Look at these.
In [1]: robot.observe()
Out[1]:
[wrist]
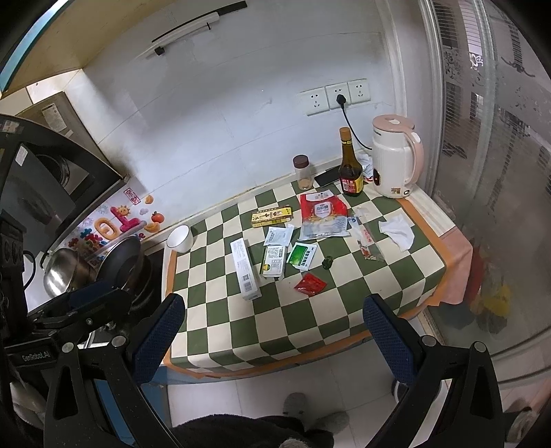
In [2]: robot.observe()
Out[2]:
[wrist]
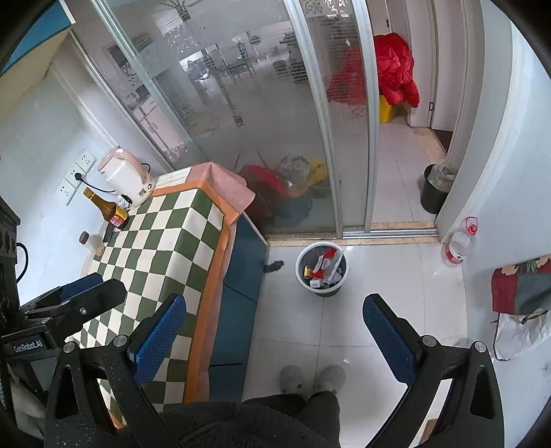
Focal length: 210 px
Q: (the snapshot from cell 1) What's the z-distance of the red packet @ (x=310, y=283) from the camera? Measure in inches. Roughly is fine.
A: 22 inches
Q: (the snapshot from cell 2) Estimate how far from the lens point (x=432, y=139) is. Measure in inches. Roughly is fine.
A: 64 inches
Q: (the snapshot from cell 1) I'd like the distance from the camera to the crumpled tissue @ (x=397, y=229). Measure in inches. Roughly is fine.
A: 22 inches
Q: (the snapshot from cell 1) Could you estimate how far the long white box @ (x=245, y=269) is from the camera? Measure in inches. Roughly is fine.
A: 25 inches
